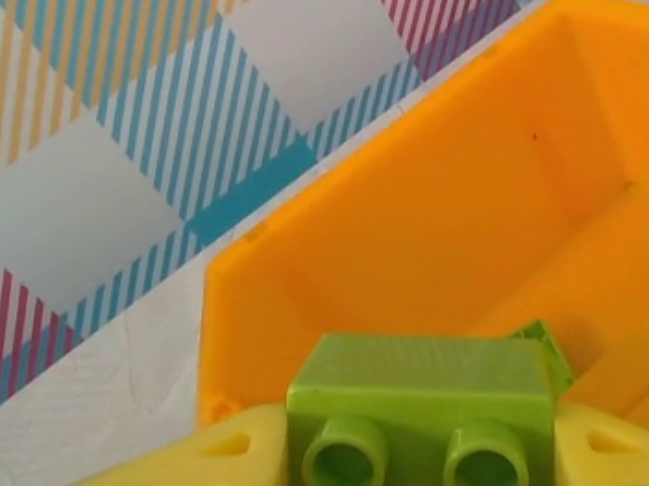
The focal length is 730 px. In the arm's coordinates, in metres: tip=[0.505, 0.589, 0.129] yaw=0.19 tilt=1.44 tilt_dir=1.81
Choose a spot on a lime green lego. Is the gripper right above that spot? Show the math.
Lime green lego: pixel (418, 461)
Spot straight below the gripper: (420, 448)
Offset right in the picture ≈ 0.001 m
Offset up in the picture ≈ -0.004 m
Picture right, in the arm's axes = (cos(yaw), sin(yaw)) = (cos(0.19), sin(0.19)) = (0.982, 0.189)
Picture up, in the arm's axes = (-sin(yaw), cos(yaw)) = (-0.189, 0.982)
Move = offset right × picture right + offset up × picture up = 0.001 × (0.982, 0.189) + (-0.004) × (-0.189, 0.982) = (0.002, -0.004) m
Goal = tip + move = (0.505, 0.589) + (0.002, -0.004) = (0.507, 0.585) m
Distance to move = √(0.002² + (-0.004)²) = 0.004 m
Lined up (within 0.02 m)? 0.004 < 0.02, so yes
